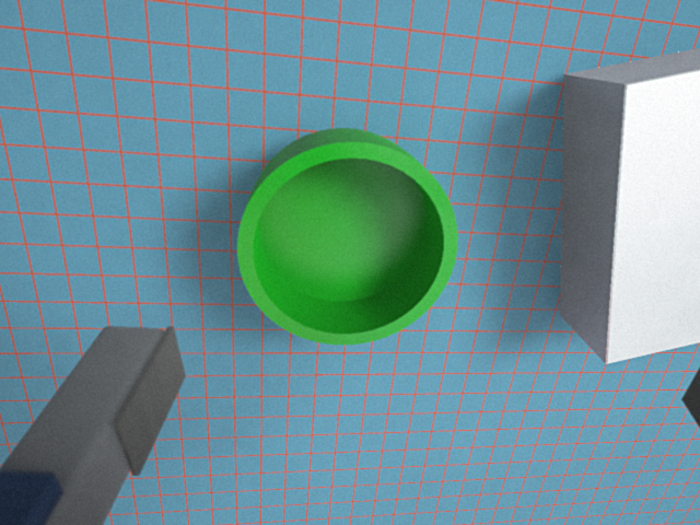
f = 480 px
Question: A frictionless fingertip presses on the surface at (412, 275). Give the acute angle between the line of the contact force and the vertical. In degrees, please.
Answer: 87°

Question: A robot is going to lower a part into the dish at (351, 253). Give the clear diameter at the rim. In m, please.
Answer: 0.06 metres

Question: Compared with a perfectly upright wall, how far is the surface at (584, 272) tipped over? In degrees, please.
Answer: 0°

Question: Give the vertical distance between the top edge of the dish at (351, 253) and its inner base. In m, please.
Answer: 0.02 metres

